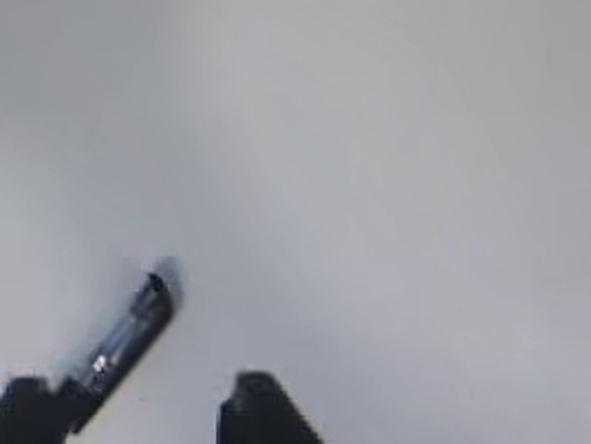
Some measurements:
I'd like the distance from the camera to point (184, 275). Roughly is fine.

Roughly 29cm

Quick check: how far is point (554, 184) from point (31, 292)? Roughly is fine.

Roughly 14cm

For this image, determine the depth of point (31, 292). Roughly is fine.

Roughly 30cm

What is the true 3D distance from point (384, 389) to point (503, 164)? Roughly is fine.

Roughly 7cm

